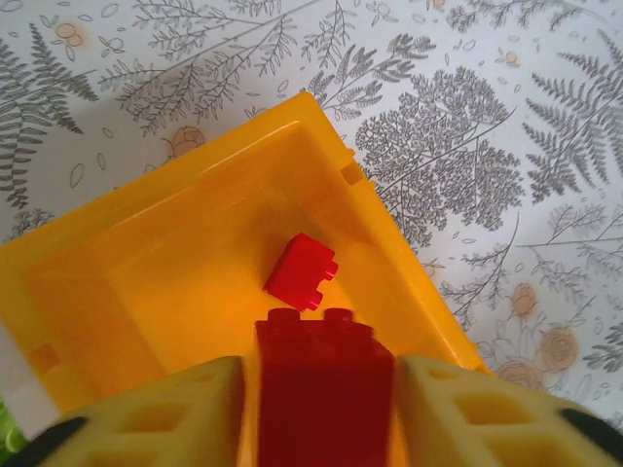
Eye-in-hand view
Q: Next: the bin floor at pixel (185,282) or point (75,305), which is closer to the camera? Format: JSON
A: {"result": "point (75,305)"}
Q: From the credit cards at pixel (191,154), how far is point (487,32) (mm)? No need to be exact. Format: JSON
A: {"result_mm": null}
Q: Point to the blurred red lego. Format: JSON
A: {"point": [326, 413]}
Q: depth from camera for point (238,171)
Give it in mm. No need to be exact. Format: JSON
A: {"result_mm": 145}
